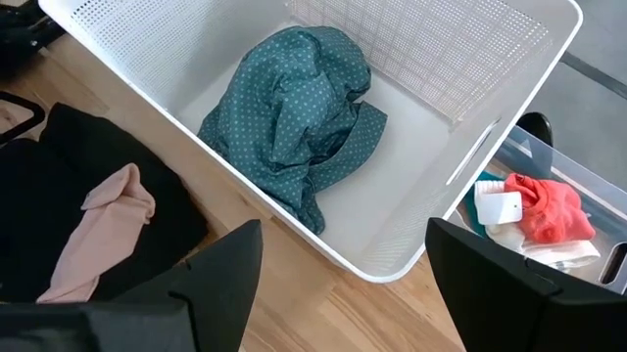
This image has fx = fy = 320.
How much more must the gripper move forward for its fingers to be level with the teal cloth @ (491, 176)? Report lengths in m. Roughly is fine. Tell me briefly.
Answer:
About 0.30 meters along the axis.
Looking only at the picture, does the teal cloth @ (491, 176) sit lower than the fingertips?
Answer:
Nope.
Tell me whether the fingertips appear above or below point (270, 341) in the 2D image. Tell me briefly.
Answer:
The fingertips appear above point (270, 341) in the 2D image.
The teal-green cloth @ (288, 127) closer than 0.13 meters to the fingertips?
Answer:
nope
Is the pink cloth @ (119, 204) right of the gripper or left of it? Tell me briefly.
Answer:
Easy: left.
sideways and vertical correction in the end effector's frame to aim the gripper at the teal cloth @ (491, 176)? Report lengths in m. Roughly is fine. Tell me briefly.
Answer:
Move 0.22 meters to the right and 0.09 meters down.
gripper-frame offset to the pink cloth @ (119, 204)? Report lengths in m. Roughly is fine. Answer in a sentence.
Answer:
It's 0.24 meters to the left, 0.10 meters down and 0.22 meters forward.
